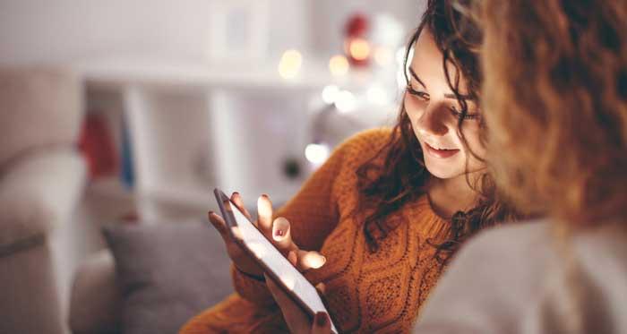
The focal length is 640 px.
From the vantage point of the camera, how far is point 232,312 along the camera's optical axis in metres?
1.22

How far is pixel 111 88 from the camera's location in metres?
2.52

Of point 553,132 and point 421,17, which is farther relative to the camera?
point 421,17

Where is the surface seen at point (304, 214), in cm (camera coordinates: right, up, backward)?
(-2, -9, -115)

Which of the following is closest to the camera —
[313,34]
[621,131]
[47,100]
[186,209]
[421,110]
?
[621,131]

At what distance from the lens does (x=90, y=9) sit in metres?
2.72

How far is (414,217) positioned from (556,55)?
21.1 inches

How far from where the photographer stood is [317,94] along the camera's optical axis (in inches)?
94.7

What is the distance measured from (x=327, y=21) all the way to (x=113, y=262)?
82.6 inches

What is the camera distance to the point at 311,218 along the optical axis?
3.78ft

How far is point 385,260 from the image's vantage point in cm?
101

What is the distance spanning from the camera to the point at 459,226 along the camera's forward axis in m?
0.97

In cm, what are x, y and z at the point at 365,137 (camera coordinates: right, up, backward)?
(9, 5, -118)

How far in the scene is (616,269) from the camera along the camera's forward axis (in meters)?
0.49

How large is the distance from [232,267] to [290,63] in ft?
5.17

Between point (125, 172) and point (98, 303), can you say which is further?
point (125, 172)

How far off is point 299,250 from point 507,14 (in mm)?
552

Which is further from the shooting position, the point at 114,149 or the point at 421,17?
the point at 114,149

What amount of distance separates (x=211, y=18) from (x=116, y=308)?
162 cm

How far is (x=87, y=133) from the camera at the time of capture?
8.73ft

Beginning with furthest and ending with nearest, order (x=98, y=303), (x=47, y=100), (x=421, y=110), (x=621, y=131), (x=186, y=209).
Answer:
(x=186, y=209) → (x=47, y=100) → (x=98, y=303) → (x=421, y=110) → (x=621, y=131)

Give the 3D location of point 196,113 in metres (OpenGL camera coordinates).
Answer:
(-0.46, 0.21, -2.50)

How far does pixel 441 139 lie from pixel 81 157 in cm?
182
